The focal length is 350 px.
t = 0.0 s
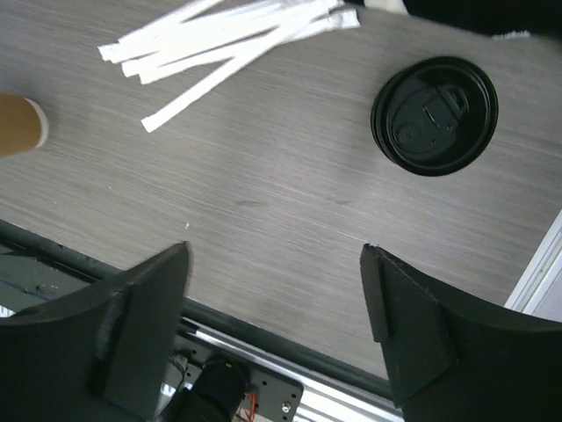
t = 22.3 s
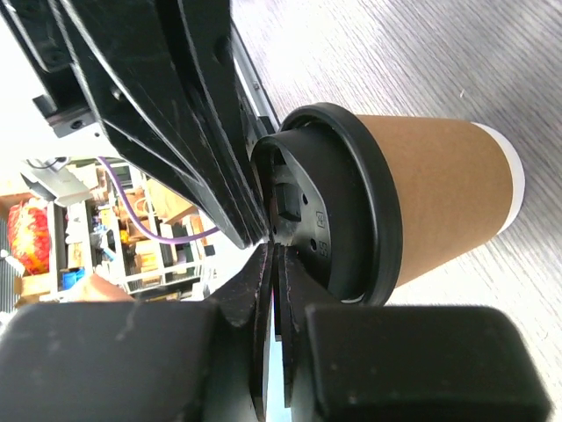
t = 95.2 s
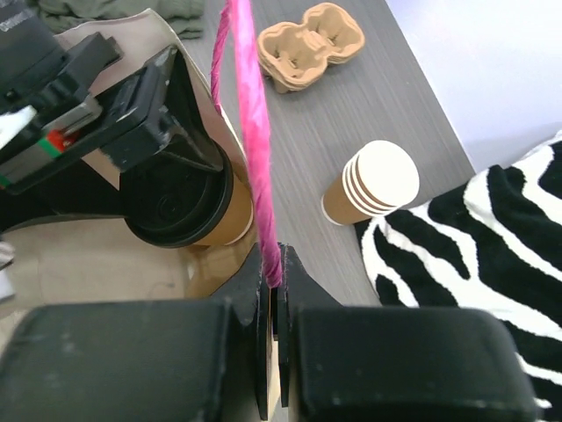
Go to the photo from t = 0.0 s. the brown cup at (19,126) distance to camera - 15.0 inches
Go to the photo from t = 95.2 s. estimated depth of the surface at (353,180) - 16.7 inches
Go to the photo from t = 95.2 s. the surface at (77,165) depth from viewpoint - 8.6 inches
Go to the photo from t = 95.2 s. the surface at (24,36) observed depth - 5.0 inches
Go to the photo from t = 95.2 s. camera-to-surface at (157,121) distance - 4.9 inches
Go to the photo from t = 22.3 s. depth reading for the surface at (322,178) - 4.3 inches
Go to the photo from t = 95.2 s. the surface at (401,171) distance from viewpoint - 17.0 inches
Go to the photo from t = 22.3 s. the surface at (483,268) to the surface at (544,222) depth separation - 1.2 inches
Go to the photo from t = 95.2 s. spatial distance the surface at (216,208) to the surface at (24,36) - 5.4 inches
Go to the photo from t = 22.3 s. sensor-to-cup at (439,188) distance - 4.7 inches
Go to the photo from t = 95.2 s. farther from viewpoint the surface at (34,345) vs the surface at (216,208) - the surface at (216,208)
